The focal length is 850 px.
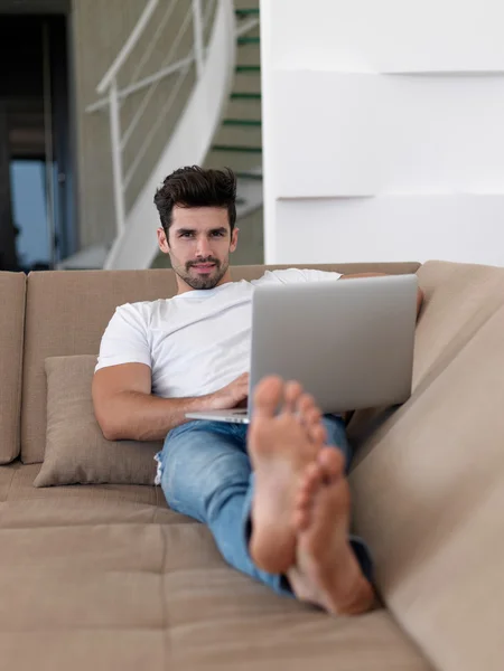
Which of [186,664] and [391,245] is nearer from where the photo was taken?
[186,664]

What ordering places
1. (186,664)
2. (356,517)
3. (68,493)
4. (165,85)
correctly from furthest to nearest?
(165,85), (68,493), (356,517), (186,664)

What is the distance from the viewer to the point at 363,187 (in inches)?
129

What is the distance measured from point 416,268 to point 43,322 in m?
0.99

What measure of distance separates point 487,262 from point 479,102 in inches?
24.6

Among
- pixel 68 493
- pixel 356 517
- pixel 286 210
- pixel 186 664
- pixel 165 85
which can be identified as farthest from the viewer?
pixel 165 85

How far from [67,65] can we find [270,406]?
649cm

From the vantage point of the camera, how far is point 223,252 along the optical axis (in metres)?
2.03

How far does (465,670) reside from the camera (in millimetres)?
953

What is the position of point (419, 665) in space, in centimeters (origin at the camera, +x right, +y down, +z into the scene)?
(19, 38, 99)

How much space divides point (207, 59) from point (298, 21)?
6.24ft

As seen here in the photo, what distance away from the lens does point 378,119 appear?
3248 millimetres

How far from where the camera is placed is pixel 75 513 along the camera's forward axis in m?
1.58

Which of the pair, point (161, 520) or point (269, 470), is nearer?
point (269, 470)

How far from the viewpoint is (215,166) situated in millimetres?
5867

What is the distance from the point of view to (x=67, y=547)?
1384 mm

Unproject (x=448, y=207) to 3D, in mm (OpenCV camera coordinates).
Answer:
(774, -505, 3354)

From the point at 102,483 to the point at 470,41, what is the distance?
2.34 metres

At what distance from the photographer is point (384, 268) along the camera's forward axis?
2.28m

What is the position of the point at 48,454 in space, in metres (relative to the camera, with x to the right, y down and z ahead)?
(-0.43, 0.26, 1.82)

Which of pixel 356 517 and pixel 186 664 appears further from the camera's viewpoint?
pixel 356 517

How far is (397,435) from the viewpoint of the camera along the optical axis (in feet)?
4.92

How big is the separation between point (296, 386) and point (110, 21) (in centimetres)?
602
